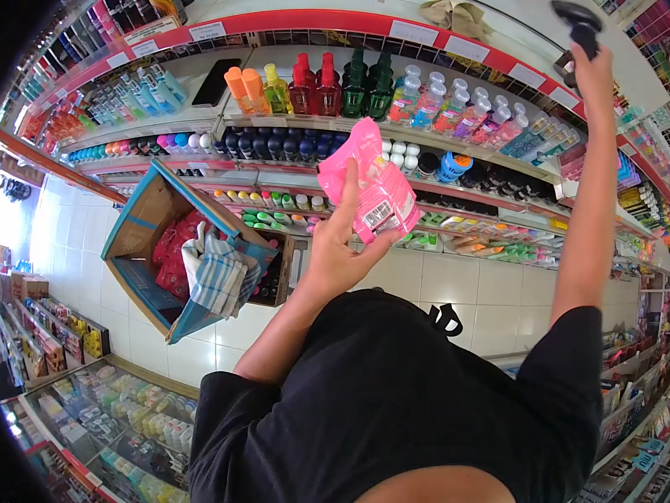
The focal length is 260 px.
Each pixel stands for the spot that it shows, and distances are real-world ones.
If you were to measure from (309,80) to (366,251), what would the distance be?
34.7cm

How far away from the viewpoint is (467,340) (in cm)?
146.6

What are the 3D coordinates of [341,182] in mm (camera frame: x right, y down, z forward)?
(6, -68, 250)

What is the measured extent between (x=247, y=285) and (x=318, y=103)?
0.38 meters

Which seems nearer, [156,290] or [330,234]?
[330,234]

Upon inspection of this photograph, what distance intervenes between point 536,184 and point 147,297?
3.402 ft

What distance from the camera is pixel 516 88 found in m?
0.52

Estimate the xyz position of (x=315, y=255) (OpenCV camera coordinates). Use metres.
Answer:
(-0.021, 0.005, 0.277)

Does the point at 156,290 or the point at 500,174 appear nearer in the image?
the point at 156,290

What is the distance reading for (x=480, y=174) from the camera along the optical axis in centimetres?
60.5

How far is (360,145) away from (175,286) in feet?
1.87

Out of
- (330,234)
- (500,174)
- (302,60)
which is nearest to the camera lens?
(330,234)

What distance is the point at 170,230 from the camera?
0.58 meters

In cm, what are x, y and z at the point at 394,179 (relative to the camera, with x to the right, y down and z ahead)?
(6.5, -8.1, 27.2)

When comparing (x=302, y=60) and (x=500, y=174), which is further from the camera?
(x=500, y=174)

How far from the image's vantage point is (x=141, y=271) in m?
0.52

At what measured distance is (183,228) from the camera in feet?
2.02

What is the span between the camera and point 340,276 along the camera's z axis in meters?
0.28

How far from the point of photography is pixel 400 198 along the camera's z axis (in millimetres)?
270

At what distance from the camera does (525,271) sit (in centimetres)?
151.5

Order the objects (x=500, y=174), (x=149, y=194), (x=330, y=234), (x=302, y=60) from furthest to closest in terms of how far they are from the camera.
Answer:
(x=500, y=174) → (x=149, y=194) → (x=302, y=60) → (x=330, y=234)

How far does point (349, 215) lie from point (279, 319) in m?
0.17

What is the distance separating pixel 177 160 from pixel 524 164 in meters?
1.00
